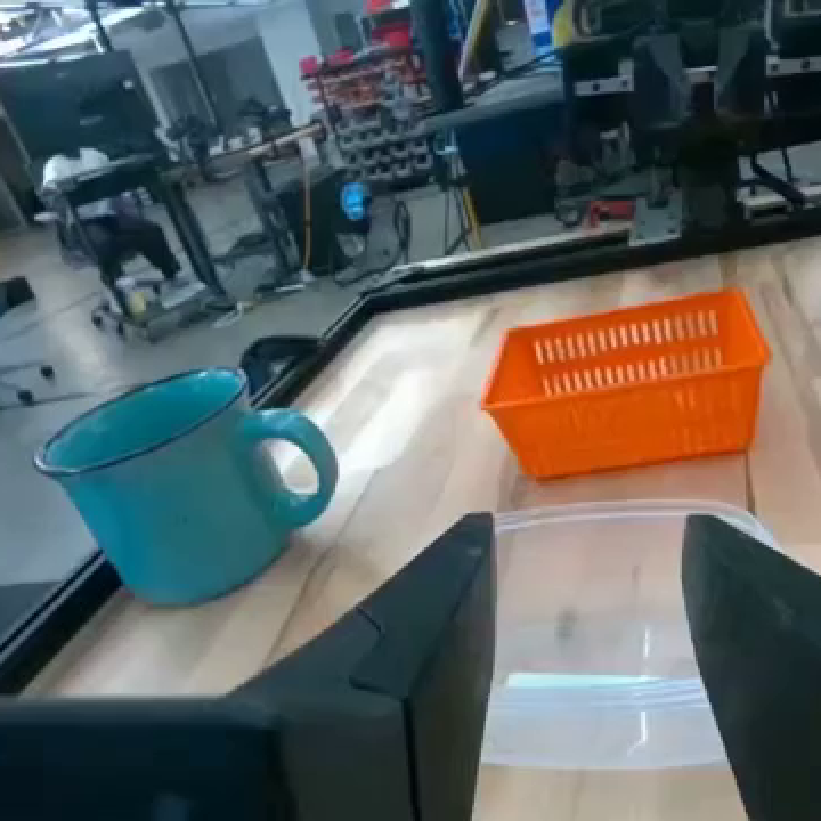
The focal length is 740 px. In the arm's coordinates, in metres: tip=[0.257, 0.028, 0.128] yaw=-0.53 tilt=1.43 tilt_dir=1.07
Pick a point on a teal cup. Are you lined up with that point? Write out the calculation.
Teal cup: pixel (165, 470)
Where the gripper would land if lowered straight down: below the picture
Gap right in the picture ≈ -0.210 m
Gap up in the picture ≈ 0.218 m
Picture right, in the arm's axes = (cos(yaw), sin(yaw)) = (cos(-0.53), sin(-0.53)) = (0.863, -0.506)
Picture up, in the arm's axes = (-sin(yaw), cos(yaw)) = (0.506, 0.863)
Move = gap right × picture right + gap up × picture up = -0.210 × (0.863, -0.506) + 0.218 × (0.506, 0.863) = (-0.071, 0.294) m
New position = tip + move = (0.257, 0.028) + (-0.071, 0.294) = (0.186, 0.322) m
Length of the move = √((-0.071)² + 0.294²) = 0.302 m
Lined up (within 0.02 m)? 0.302 ≥ 0.02, so no
